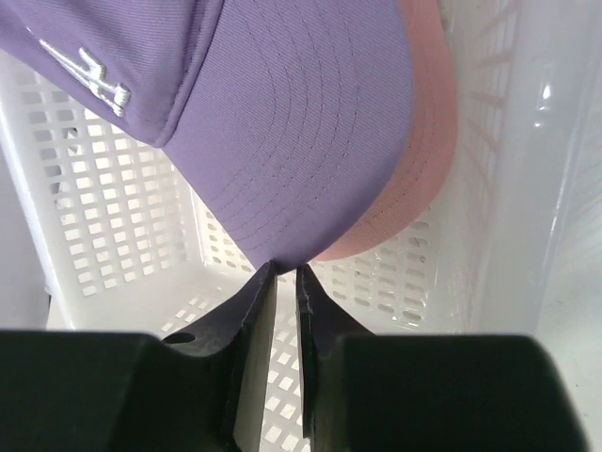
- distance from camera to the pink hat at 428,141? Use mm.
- 158 millimeters.
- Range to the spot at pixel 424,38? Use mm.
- 142 millimeters.
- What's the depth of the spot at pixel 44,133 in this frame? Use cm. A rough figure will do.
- 21 centimeters.
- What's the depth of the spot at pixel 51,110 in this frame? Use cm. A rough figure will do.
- 21 centimeters.
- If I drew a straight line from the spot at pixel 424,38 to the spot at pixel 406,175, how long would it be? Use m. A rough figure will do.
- 0.06 meters.
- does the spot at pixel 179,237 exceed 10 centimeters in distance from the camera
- Yes.
